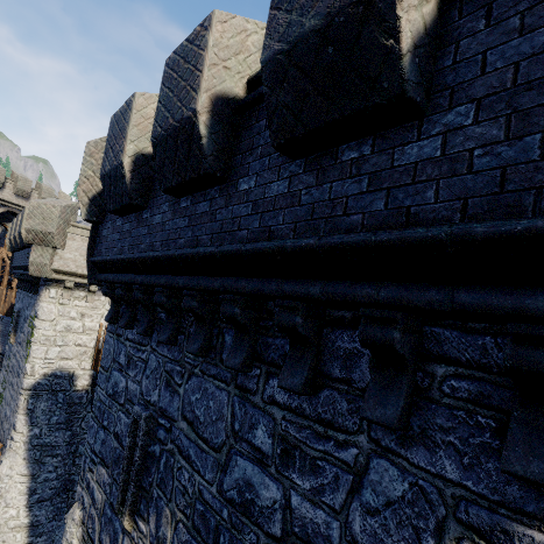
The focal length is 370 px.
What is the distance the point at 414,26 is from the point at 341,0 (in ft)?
1.82

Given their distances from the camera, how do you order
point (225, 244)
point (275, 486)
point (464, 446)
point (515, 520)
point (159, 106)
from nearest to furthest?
point (515, 520), point (464, 446), point (275, 486), point (225, 244), point (159, 106)

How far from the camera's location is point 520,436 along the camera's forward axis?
1.95 m

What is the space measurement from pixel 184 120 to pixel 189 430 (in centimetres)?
392

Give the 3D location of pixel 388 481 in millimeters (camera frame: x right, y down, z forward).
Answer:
(879, 1577, 2635)

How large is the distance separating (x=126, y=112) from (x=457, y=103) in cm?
577

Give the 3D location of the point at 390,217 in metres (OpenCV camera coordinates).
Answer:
(0.82, -0.37, 2.56)

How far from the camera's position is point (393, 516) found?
8.35 ft

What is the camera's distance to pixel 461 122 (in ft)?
7.54

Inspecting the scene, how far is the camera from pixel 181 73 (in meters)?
4.83

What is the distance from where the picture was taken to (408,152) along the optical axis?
2.56 m

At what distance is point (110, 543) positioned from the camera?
6289 mm

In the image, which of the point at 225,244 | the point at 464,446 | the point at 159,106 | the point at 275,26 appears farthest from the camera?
the point at 159,106

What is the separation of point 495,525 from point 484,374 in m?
0.89

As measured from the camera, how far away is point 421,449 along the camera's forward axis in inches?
98.5

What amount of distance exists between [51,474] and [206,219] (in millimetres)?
17788

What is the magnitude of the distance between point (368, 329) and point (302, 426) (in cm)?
137

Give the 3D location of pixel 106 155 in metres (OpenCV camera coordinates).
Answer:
(-2.99, -2.09, 7.16)

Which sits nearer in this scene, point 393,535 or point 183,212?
point 393,535

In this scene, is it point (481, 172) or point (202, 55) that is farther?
point (202, 55)

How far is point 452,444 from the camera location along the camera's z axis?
2.35 meters

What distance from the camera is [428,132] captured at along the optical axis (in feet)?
8.12

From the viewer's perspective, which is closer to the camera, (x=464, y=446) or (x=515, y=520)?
(x=515, y=520)
